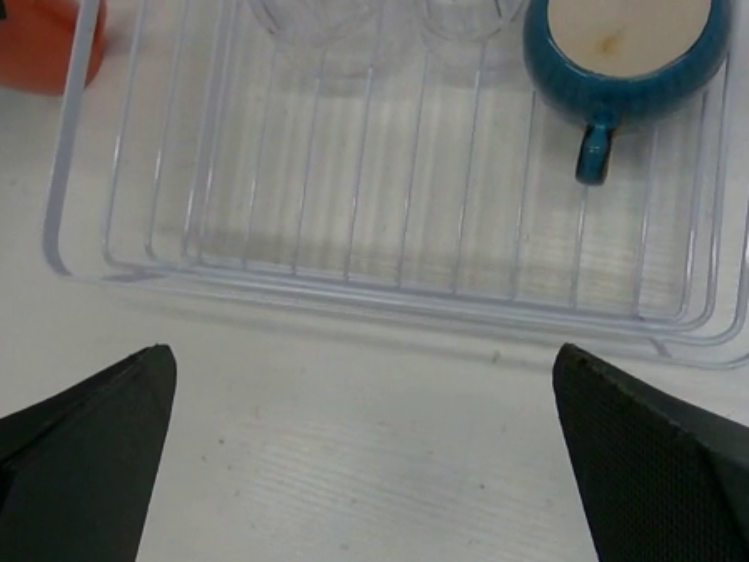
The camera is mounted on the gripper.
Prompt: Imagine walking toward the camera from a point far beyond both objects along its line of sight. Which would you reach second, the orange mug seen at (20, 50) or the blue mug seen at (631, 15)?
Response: the blue mug

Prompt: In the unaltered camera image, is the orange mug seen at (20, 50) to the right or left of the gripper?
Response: left

